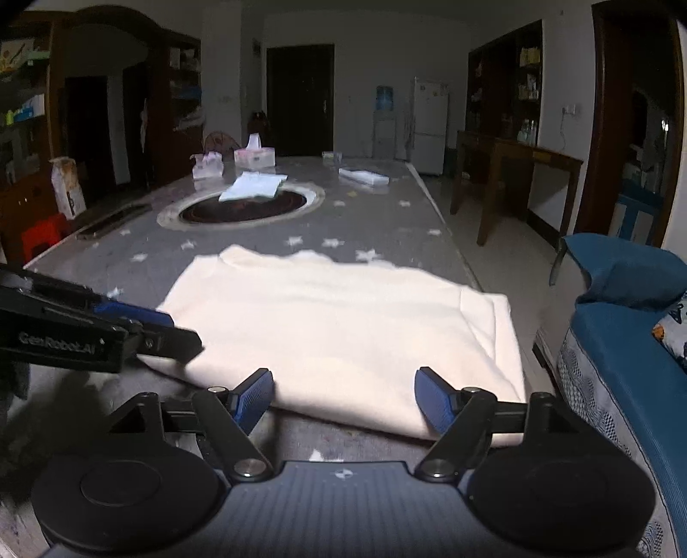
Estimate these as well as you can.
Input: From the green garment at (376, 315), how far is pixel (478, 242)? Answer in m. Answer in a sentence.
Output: I don't see the green garment anywhere in the frame.
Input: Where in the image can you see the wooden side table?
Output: (491, 182)
